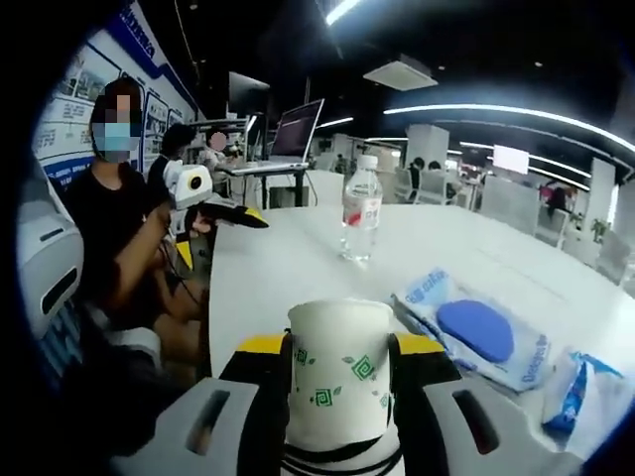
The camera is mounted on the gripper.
the white paper cup @ (337, 383) distance from viewpoint: 8 cm.
estimated depth of the laptop @ (297, 129): 71 cm.
viewer distance to the blue-and-white packet @ (478, 334): 18 cm.
pixel (222, 340) depth value: 18 cm.
distance camera to pixel (486, 232): 63 cm.
distance camera to pixel (263, 204): 159 cm.
pixel (306, 416) depth value: 7 cm.
pixel (275, 157) distance to camera: 83 cm.
